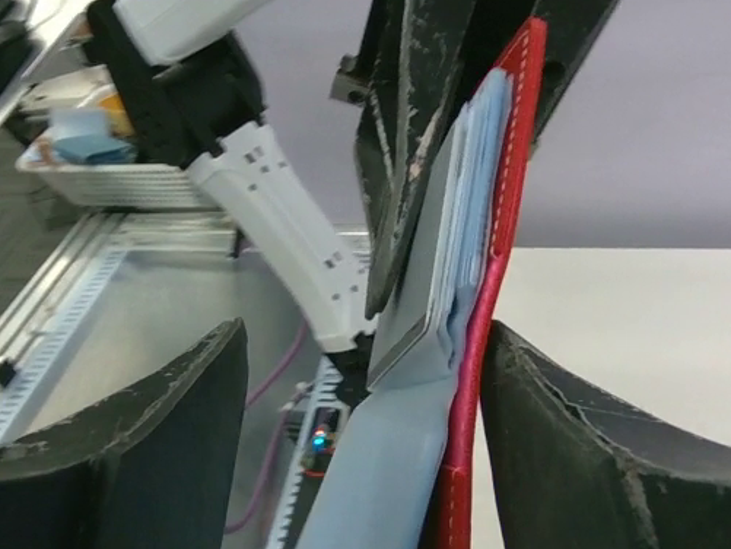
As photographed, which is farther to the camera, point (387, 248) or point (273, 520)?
point (273, 520)

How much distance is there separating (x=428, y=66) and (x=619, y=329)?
0.577 m

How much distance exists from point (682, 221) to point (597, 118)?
18.3 cm

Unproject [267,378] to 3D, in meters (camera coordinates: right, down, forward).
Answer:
(-0.107, 0.115, 0.698)

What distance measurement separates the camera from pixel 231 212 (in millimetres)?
496

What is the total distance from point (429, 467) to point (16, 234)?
2681mm

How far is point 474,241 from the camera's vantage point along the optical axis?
0.131 m

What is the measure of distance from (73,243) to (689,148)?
84.6cm

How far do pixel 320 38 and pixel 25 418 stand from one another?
54.1cm

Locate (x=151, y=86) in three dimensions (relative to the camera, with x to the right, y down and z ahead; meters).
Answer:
(-0.147, -0.129, 0.429)

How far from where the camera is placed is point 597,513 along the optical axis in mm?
73

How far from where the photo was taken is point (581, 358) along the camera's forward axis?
2.153ft

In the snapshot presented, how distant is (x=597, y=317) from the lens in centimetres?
69.2

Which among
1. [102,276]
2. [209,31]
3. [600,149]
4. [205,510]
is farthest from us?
[102,276]

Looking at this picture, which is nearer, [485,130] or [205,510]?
[205,510]

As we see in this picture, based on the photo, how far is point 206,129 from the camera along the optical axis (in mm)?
459

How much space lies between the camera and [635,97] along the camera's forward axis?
678mm

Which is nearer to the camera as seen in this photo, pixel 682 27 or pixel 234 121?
pixel 234 121

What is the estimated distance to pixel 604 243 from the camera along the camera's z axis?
0.818 meters

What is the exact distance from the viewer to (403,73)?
0.176m

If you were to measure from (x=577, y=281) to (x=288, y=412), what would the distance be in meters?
0.363

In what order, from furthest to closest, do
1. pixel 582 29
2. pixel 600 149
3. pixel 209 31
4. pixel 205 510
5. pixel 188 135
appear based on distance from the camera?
pixel 600 149 → pixel 188 135 → pixel 209 31 → pixel 582 29 → pixel 205 510

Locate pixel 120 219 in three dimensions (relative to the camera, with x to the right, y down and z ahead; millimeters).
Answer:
(-380, -85, 976)
